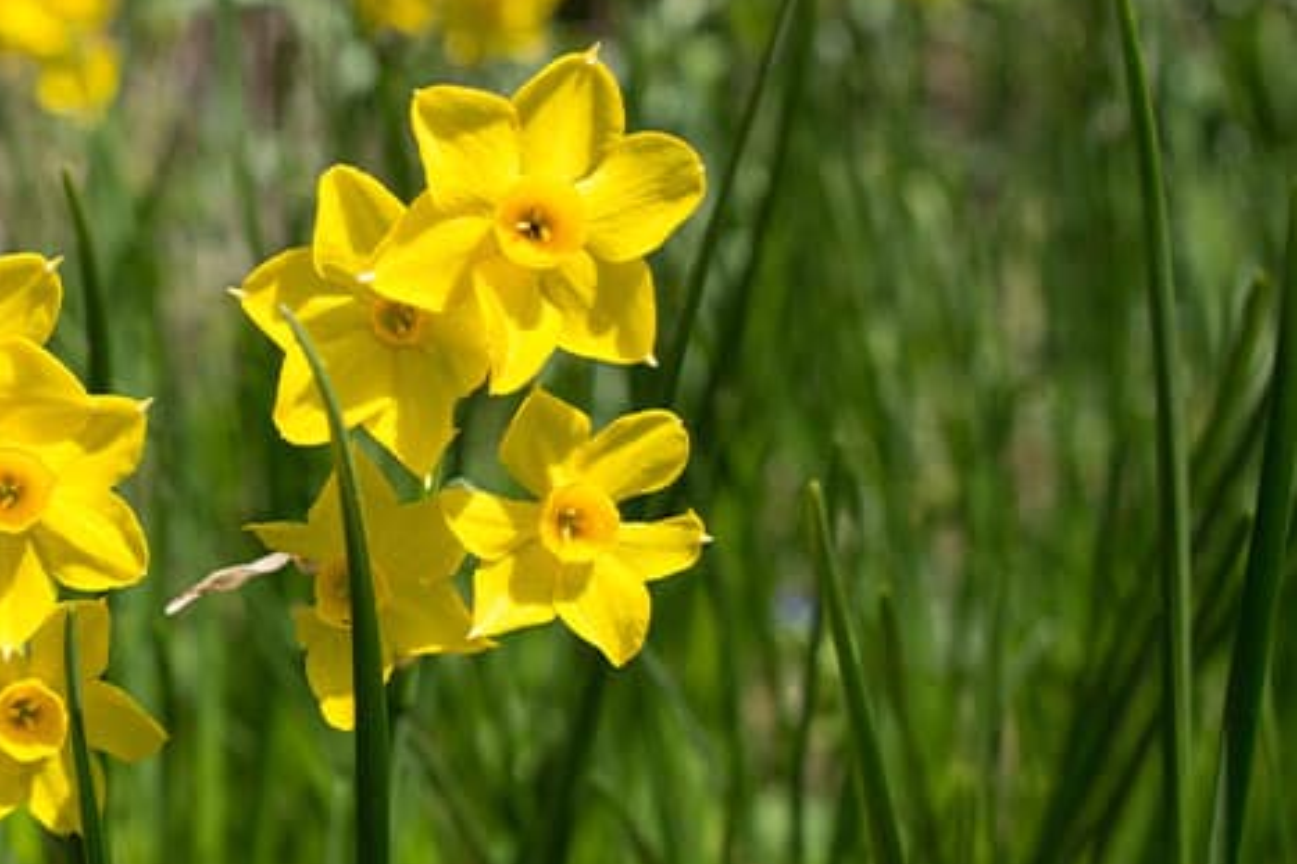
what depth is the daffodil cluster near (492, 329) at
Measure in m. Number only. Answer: 0.301
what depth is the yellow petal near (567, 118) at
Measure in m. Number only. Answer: 0.310
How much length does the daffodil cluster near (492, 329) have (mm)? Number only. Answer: 70
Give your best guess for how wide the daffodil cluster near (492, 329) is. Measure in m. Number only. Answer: 0.045
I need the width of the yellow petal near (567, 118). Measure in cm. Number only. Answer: 1.2
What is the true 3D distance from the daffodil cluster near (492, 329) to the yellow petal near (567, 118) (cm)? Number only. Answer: 2.6
